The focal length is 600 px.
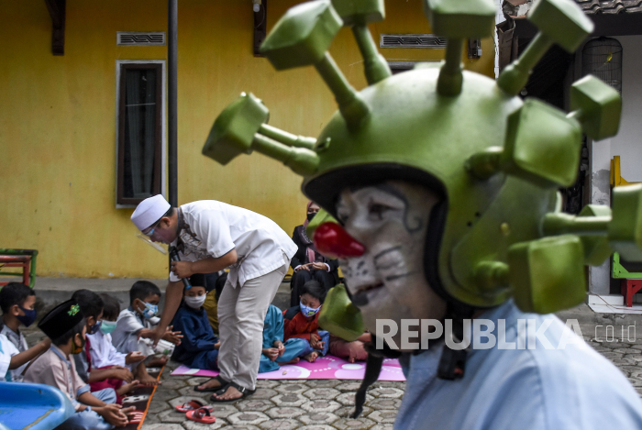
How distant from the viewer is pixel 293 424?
4108mm

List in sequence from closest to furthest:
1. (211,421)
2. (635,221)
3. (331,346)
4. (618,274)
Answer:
(635,221) < (211,421) < (331,346) < (618,274)

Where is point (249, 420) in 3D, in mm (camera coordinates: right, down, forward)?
(-495, 1433, 4204)

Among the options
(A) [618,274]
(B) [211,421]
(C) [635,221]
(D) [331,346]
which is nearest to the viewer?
(C) [635,221]

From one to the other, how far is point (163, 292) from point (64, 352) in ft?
11.9

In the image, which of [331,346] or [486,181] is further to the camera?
[331,346]

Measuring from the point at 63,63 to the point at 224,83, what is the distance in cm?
226

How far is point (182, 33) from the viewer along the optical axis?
8237mm

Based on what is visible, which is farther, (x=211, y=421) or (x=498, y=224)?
(x=211, y=421)

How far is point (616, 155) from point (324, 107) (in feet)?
12.4

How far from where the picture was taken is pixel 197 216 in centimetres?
444

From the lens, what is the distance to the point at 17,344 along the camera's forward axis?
4479 mm

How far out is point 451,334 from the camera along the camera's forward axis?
1145mm

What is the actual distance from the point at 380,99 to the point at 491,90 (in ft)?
0.66

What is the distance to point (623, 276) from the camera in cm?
713

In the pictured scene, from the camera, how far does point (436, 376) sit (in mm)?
1180

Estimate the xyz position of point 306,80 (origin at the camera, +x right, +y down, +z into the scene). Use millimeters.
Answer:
(-191, -1821, 8119)

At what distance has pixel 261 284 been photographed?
4626mm

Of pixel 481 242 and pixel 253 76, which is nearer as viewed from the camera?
pixel 481 242

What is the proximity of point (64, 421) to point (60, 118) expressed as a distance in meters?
5.74

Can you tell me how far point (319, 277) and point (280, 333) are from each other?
947 mm

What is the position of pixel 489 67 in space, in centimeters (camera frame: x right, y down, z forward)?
(229, -201, 815)

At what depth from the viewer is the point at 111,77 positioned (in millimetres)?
8269
